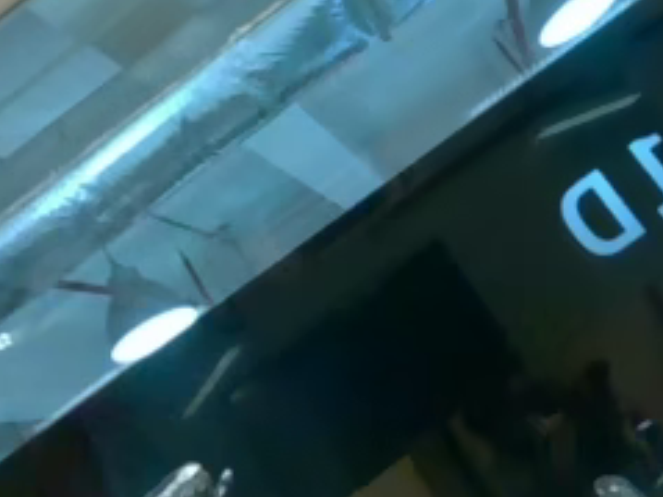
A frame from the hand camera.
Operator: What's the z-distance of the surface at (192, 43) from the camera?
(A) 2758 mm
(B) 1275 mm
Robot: B
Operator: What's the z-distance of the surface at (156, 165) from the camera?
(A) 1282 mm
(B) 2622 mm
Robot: A
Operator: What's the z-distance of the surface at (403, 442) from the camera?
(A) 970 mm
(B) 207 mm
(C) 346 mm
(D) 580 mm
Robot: A
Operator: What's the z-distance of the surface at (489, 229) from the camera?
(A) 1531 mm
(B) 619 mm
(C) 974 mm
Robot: C
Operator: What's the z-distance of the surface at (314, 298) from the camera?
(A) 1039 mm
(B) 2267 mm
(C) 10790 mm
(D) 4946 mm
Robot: A
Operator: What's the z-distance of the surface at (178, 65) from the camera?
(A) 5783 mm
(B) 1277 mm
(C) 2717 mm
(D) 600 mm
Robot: B
